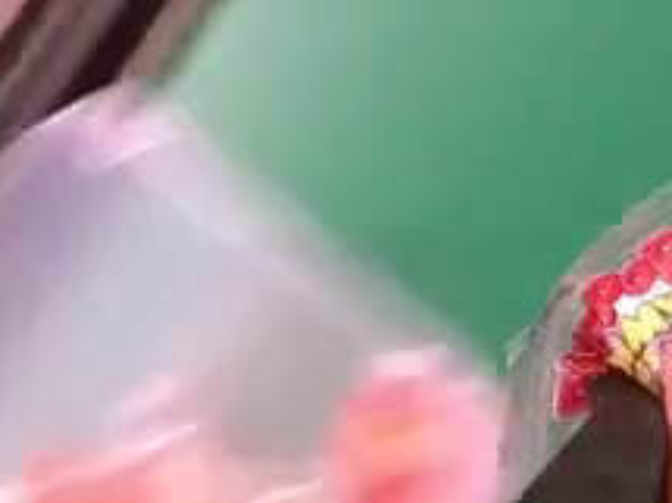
Q1. Say how far the spot at (82, 432) is from the spot at (317, 173). Give it in mm.
A1. 94

Q2. Report the depth value at the spot at (595, 435). Give it in mm.
A2. 88

Q3. Where along the depth axis is the spot at (464, 85), counting from the camera, in mm?
A3. 275

